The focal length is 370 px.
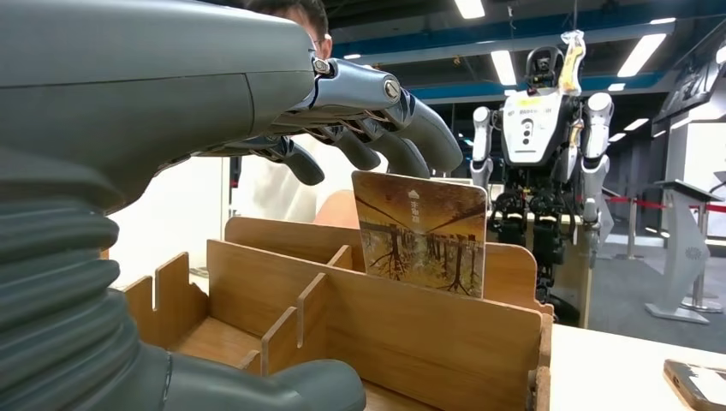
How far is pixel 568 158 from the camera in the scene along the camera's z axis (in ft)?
6.012

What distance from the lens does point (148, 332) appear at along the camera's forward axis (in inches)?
8.06
